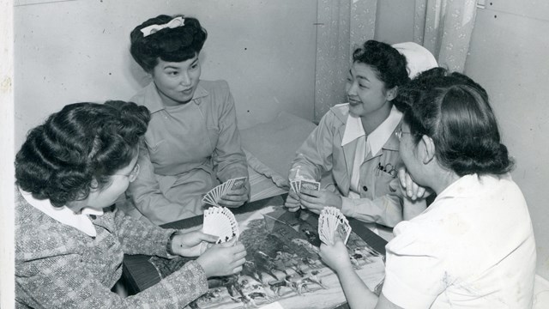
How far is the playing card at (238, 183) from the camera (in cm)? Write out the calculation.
Edges: (231, 189), (247, 177)
Real span ~ 9.6 cm
Span in the image = sqrt((247 - 231)**2 + (189 - 177)**2) = 20 px
Focal length ~ 550 px
Depth = focal length * real span / span in the image = 550 * 9.6 / 20 = 264.0 cm
